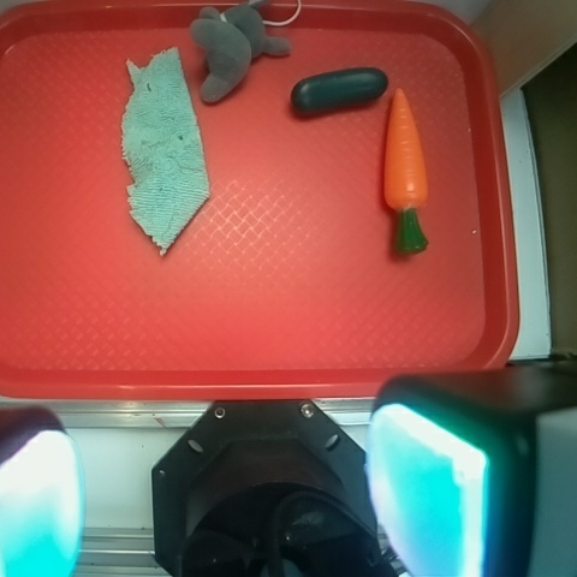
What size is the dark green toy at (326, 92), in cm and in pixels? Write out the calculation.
Real span ≈ 7.1 cm
Endpoints: (291, 100), (387, 79)
Apparent span = sqrt((387 - 291)^2 + (100 - 79)^2) = 98 px
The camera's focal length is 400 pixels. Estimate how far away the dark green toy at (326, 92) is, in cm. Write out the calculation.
Distance from the camera = focal length * real span / apparent span = 400 * 7.1 / 98 = 29.0 cm
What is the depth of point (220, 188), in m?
0.29
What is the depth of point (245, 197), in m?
0.29
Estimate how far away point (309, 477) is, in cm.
20.4
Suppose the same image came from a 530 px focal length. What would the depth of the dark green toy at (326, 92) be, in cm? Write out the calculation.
Distance from the camera = focal length * real span / apparent span = 530 * 7.1 / 98 = 38.4 cm
